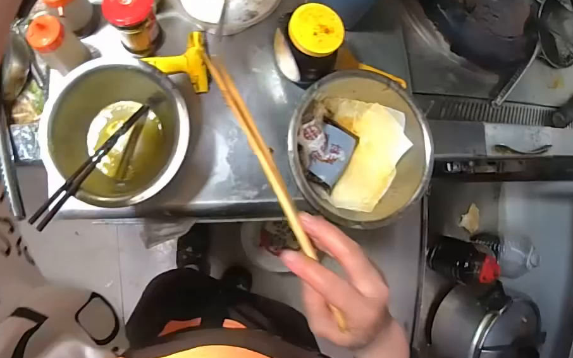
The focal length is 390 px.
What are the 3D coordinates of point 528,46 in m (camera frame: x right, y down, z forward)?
(0.603, -0.299, 0.764)

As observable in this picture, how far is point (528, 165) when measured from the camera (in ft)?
3.294

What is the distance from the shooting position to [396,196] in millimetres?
574

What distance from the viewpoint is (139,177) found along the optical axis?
532 millimetres

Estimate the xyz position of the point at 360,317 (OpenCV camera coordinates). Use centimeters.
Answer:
(6.4, 10.9, 29.7)

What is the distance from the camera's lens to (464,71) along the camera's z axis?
2.608 ft

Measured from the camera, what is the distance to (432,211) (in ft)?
4.787

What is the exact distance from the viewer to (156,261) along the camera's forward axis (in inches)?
53.08

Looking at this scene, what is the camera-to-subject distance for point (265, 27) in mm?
584

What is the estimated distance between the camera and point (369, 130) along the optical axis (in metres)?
0.609

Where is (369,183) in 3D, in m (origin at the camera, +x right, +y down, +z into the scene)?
(0.131, 0.007, 0.601)

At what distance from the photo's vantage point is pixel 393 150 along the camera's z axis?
0.609 metres
